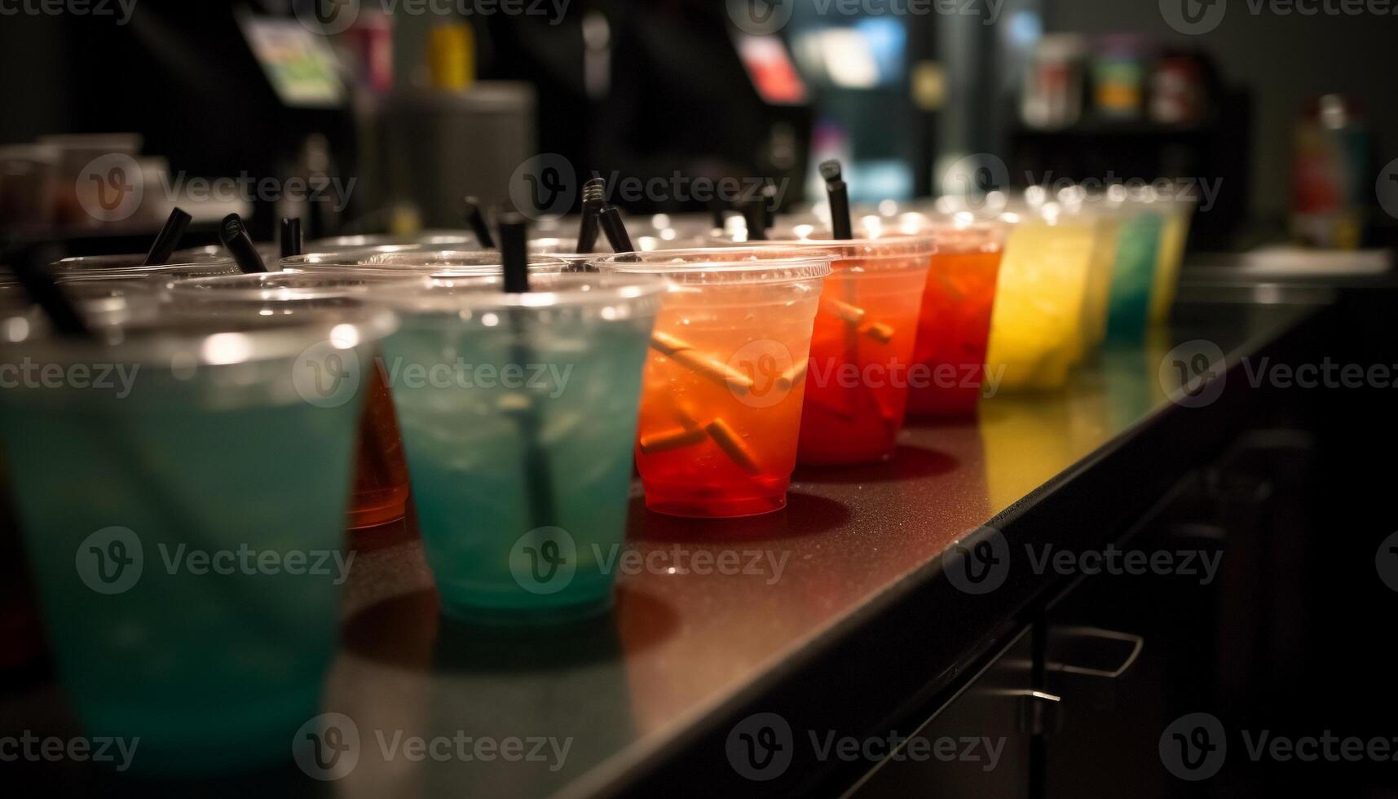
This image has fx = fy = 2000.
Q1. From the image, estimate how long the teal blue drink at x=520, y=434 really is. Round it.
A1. 0.12 metres

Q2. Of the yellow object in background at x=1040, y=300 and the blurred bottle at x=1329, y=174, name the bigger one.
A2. the blurred bottle

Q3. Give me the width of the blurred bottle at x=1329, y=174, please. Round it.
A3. 0.09 metres

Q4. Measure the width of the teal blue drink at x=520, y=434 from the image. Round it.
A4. 0.08 metres

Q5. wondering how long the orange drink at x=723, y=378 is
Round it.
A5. 0.11 metres

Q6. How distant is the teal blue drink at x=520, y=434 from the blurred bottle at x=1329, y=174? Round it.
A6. 1.99 metres

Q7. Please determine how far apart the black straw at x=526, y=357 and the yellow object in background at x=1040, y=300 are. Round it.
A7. 0.53 metres

